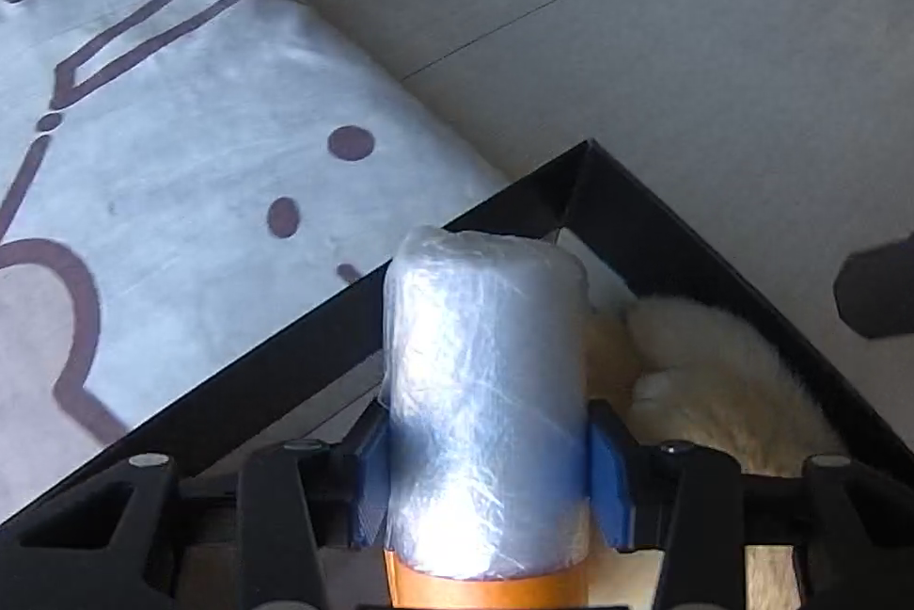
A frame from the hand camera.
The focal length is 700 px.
Input: To bring the furry toy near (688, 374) to the plastic-wrapped roll, is the motion to the right or to the left in the image?
Output: left
Input: Would the plastic-wrapped roll turn out too wide for fingers spreading to 90 mm? (Y/N)
Output: N
